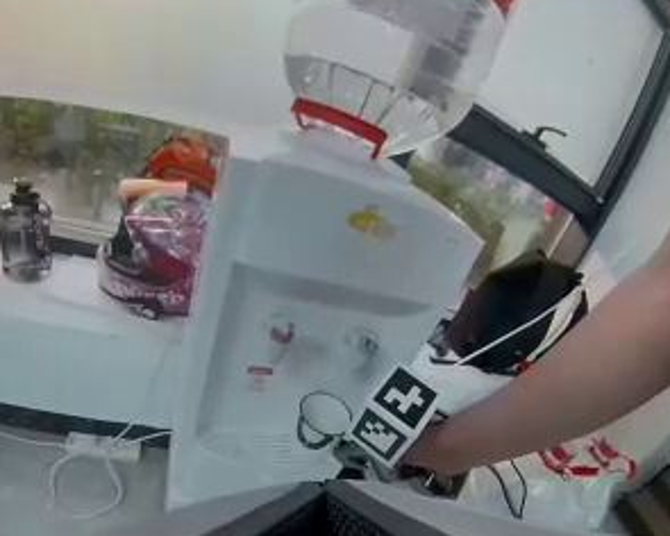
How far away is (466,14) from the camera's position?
0.990ft

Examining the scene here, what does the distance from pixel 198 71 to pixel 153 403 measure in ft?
2.690

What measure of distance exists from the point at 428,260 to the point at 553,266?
811 mm

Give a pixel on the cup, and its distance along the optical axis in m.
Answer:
[323, 419], 0.459 m

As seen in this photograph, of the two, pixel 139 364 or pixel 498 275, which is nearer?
pixel 139 364

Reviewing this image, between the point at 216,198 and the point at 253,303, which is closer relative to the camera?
the point at 216,198

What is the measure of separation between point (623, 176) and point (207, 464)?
1596mm

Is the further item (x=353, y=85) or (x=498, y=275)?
(x=498, y=275)

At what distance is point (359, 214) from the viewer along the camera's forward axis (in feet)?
1.075

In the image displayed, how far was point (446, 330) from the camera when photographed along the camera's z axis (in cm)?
120.1

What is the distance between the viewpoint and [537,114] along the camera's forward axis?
0.982 m

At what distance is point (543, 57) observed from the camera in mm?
894

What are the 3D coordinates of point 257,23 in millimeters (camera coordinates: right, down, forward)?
(-181, -600, 745)

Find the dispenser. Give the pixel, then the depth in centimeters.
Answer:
(280, 316), 39.2 centimeters

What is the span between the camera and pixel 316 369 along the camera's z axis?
1.462 ft

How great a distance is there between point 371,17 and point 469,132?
2.508 ft

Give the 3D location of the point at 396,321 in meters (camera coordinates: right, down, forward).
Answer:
(0.077, 0.066, 0.422)

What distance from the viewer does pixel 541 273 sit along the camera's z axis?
0.951m

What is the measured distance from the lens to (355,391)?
472 mm
